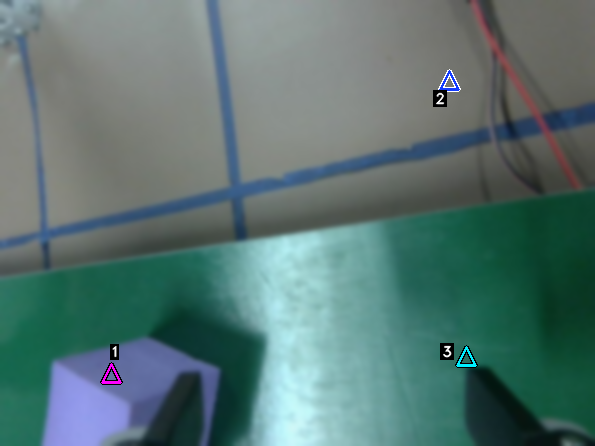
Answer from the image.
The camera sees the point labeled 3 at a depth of 7.0 inches.
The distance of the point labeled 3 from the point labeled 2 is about 6.1 inches.
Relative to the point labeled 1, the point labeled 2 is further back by 1.3 inches.
